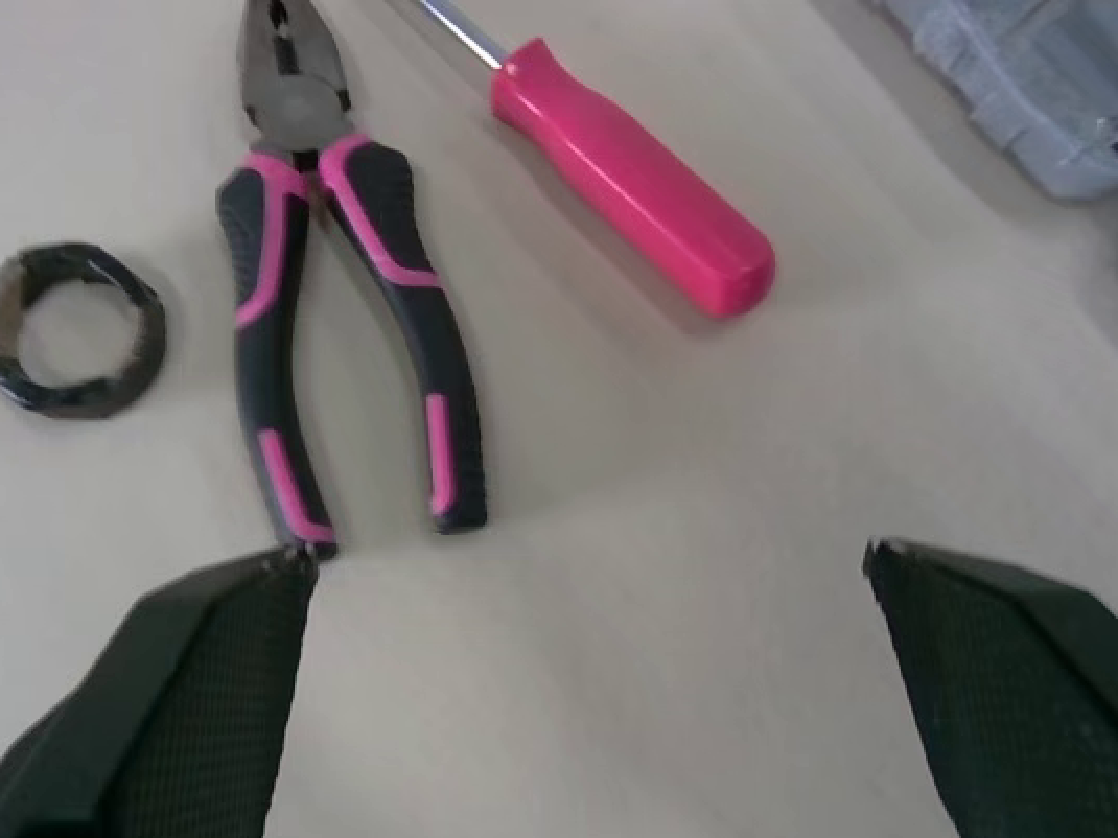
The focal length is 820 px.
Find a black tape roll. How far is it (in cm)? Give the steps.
Location: (38, 270)
Endpoints: (11, 400), (124, 268)
Span in the image = √((124 − 11)² + (400 − 268)²) = 174 px
Real span ≈ 4.2 cm
Distance from the camera = focal length × real span / span in the image = 820 × 4.2 / 174 = 19.8 cm
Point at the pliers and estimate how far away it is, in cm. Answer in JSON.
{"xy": [308, 155], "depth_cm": 20.8}
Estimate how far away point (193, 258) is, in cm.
21.7
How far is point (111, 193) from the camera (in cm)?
22.1
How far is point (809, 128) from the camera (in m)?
0.220
